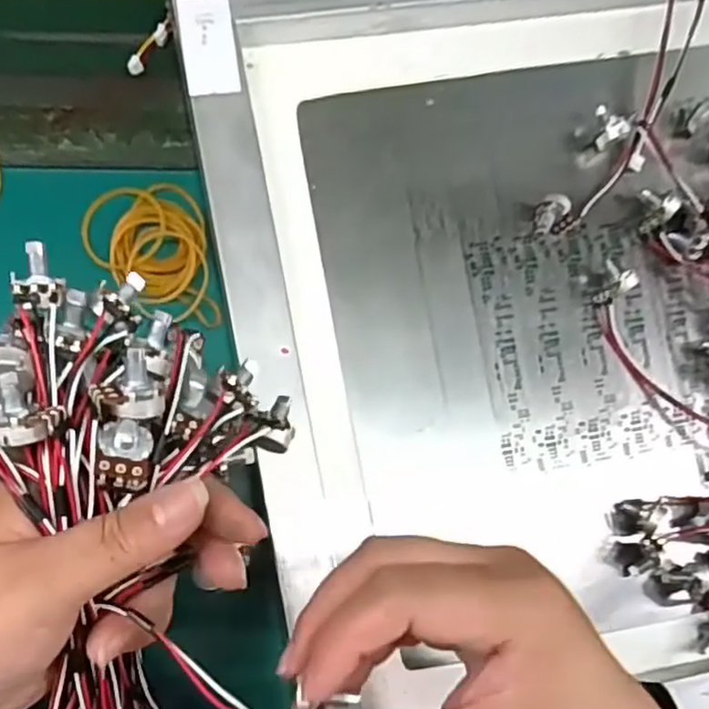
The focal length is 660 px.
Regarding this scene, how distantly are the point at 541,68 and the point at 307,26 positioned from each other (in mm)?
132

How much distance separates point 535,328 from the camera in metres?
0.397

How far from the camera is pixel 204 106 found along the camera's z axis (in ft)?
1.175

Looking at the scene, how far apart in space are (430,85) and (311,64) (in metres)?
0.066

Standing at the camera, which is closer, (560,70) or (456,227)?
(456,227)

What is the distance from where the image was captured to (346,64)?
0.407 metres

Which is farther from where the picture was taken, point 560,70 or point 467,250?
point 560,70

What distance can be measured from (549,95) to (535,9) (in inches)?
1.61

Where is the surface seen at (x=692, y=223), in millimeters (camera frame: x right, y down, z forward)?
(173, -59, 425)

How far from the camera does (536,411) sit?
1.263ft

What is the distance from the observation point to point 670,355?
0.413 m

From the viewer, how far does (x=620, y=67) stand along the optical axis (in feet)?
1.458

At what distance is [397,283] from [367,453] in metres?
0.093

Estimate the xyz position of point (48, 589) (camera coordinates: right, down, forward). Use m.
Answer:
(-0.089, 0.067, 0.171)

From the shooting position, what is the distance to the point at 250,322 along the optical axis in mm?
335

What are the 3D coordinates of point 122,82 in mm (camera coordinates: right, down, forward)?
(-126, -134, 376)

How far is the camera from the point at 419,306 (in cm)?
38.3

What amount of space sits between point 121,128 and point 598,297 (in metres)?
0.266

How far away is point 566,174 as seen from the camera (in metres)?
0.428

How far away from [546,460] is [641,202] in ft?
0.492
